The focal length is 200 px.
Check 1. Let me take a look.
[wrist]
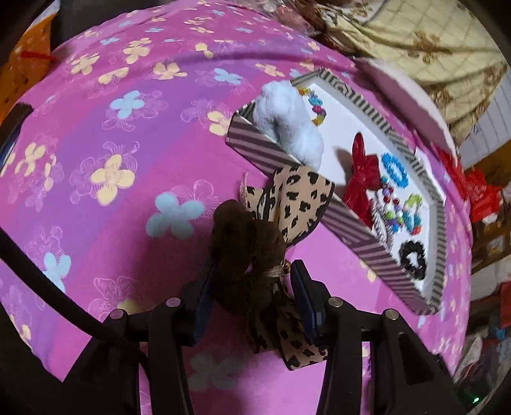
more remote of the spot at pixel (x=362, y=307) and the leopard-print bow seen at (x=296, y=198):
the spot at pixel (x=362, y=307)
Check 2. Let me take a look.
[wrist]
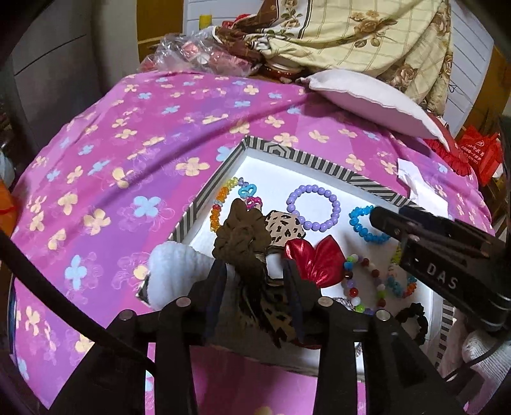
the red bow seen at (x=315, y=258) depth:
171 mm
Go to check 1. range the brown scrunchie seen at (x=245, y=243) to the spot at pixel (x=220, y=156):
86 mm
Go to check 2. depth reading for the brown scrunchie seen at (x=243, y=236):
136 mm
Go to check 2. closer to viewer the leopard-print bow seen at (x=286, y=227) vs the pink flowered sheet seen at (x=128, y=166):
the leopard-print bow
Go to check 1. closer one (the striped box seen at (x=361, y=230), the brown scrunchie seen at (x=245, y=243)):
the brown scrunchie
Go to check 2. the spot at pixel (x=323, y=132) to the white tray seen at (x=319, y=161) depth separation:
112 mm
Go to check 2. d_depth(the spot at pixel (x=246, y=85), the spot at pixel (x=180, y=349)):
393 mm
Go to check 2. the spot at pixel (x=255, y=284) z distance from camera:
138 mm
